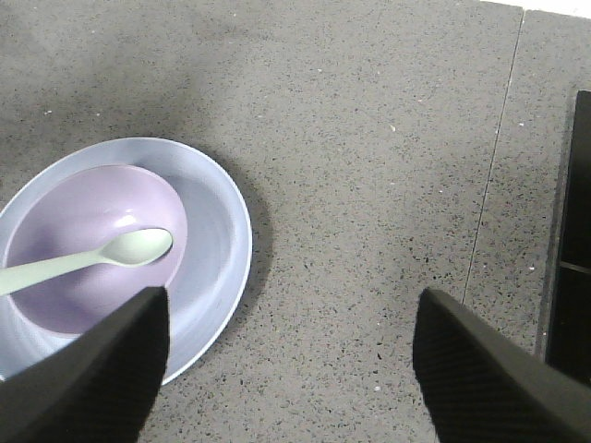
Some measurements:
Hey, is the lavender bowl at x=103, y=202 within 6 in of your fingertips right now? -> Nope.
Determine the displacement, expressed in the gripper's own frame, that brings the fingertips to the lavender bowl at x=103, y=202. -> Left by 6.2 in, down by 2.5 in and forward by 10.3 in.
